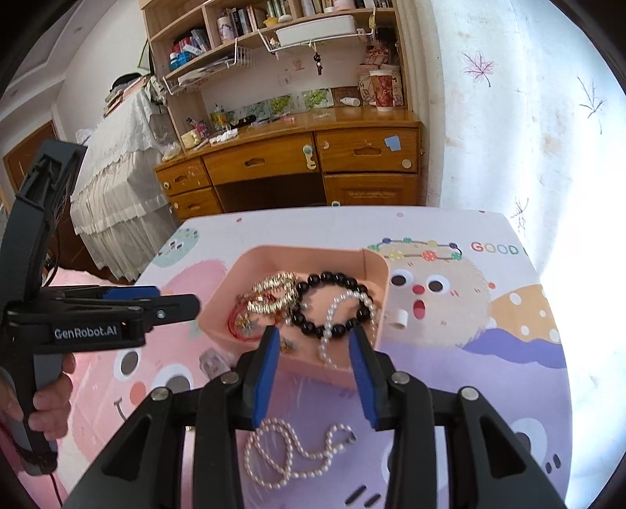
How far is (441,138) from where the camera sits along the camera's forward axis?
0.382m

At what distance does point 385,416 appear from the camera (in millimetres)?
61

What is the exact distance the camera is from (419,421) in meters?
0.053

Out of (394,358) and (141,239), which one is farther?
(141,239)

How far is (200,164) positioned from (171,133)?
0.481 meters

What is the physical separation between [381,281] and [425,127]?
625mm

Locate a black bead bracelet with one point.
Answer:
(333, 278)

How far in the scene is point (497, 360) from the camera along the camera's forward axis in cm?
17.1

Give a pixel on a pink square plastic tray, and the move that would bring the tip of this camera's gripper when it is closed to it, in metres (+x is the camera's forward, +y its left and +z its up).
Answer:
[373,269], offset (0.124, -0.063, 0.036)

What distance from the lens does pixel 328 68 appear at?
885 millimetres

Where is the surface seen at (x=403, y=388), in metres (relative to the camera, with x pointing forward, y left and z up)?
(0.068, -0.030, -0.039)

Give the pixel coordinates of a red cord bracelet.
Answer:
[234,327]

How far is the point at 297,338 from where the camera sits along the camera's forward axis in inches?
9.34

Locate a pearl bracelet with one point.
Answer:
[367,303]

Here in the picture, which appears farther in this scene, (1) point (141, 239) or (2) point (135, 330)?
(1) point (141, 239)

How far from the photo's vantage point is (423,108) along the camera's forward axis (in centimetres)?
56.7

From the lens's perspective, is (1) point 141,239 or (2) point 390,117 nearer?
(2) point 390,117

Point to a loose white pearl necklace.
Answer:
[289, 450]

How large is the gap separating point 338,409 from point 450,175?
43.7 centimetres

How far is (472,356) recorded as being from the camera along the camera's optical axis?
0.183 metres

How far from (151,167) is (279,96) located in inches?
31.50

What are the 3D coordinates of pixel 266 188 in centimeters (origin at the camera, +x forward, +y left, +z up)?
(126.5, 26.4, 45.4)

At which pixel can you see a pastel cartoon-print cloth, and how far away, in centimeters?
(449, 360), 18.8 centimeters
